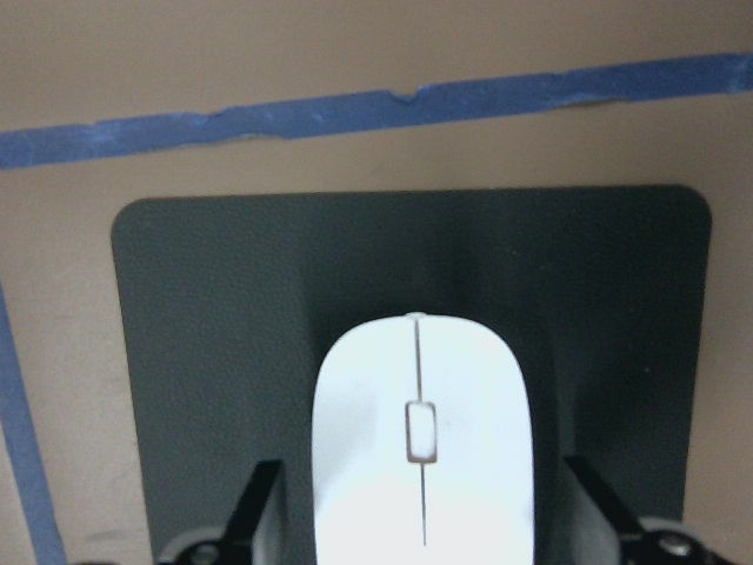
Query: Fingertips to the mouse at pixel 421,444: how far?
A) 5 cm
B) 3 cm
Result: B
